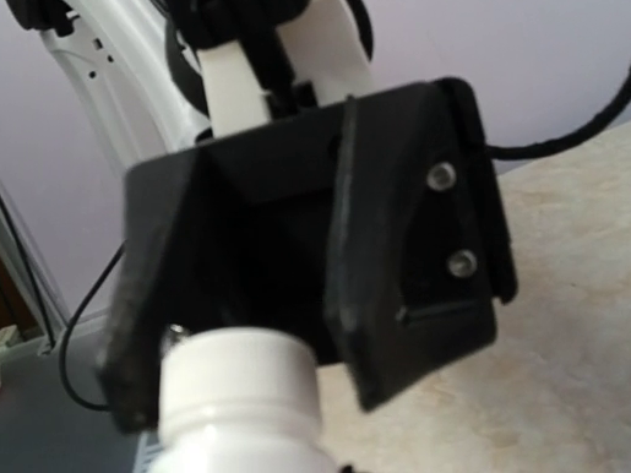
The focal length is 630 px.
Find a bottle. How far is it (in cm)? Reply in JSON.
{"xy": [239, 406], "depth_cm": 8.2}
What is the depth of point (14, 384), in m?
0.70
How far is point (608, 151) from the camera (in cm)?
64.3
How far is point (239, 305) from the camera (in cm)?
15.4
